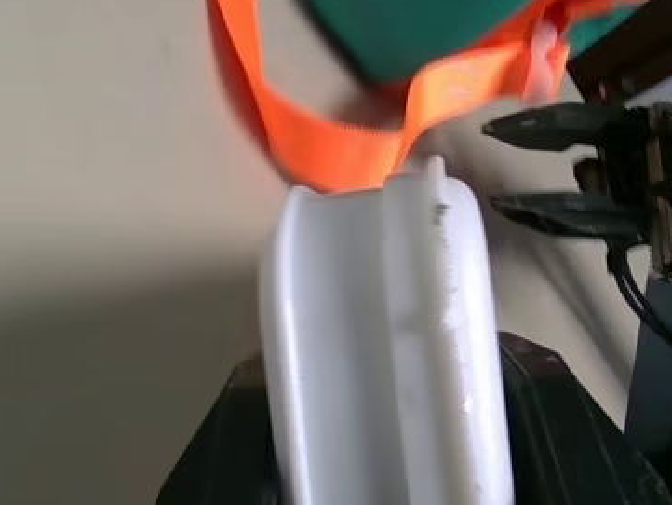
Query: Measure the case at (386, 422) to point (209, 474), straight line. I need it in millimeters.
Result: 21 millimeters
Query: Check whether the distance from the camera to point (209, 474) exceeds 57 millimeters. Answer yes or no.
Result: yes
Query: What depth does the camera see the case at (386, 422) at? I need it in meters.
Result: 0.084 meters
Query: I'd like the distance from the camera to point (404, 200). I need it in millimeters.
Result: 91 millimeters
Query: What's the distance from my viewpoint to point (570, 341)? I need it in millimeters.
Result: 390 millimeters
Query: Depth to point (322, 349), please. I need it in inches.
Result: 3.4 inches
